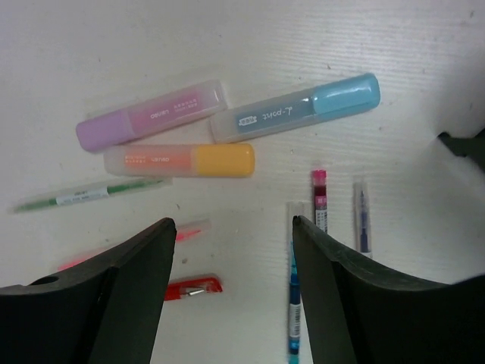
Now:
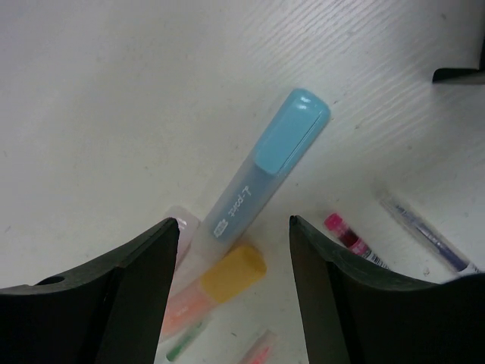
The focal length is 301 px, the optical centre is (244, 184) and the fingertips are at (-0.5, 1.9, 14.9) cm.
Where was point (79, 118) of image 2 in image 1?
out of view
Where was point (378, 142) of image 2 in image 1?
[383, 147]
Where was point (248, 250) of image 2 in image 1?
[251, 151]
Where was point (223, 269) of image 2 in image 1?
[221, 152]
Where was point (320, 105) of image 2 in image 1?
[378, 95]
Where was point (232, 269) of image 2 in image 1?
[225, 157]
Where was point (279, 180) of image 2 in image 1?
[311, 121]
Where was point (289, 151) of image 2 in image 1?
[337, 107]
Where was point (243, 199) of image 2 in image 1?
[281, 114]
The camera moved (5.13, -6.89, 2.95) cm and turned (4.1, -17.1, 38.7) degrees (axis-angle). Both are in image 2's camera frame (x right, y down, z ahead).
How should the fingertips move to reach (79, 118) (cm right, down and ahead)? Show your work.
Match in image 1: out of view, so can't triangulate
Depth ~ 20.3 cm
Right of the camera = (x - centre x) * depth / focal length = (79 - 244) * 20.3 / 301 = -11.1 cm
Down from the camera = (y - centre y) * depth / focal length = (118 - 184) * 20.3 / 301 = -4.5 cm
Offset = (right, down, depth) - fingertips = (-11.1, -4.5, 20.3) - (-0.5, 1.9, 14.9) = (-10.6, -6.4, 5.4) cm
Between the fingers? no
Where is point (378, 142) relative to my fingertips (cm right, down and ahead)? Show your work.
Match in image 1: (383, 147)
Lens distortion: small
With the camera's turn undone = (383, 147) rotated by (-4.1, 17.1, -38.7) degrees = (441, 38)
Parallax in y = 38 - 142 = -104 px
Pixels from centre = 38 - 184 = -146 px
Depth = (focal length * move down - pixels from centre * move ahead) / parallax = (301 * (-6.89) - (-146) * 2.95) / (-104) = (-2073.89 - (-430.7)) / (-104) = -1643.19 / (-104) = 15.8 cm
Right of the camera = (x - centre x) * depth / focal length = (378 - 244) * 15.8 / 301 = 7.0 cm
Down from the camera = (y - centre y) * depth / focal length = (142 - 184) * 15.8 / 301 = -2.2 cm
Offset = (right, down, depth) - fingertips = (7.0, -2.2, 15.8) - (-0.5, 1.9, 14.9) = (7.5, -4.1, 0.9) cm
Between the fingers? no
